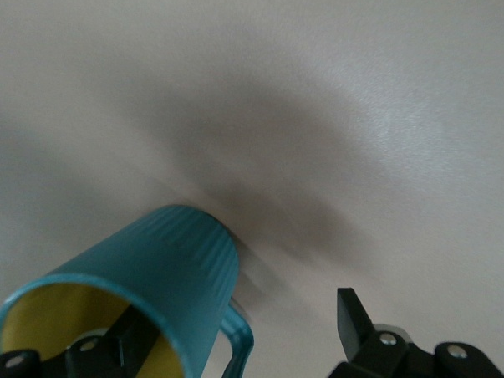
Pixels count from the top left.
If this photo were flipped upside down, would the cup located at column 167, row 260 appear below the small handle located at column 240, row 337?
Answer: Yes
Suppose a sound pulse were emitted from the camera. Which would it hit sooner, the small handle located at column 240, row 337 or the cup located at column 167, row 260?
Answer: The cup
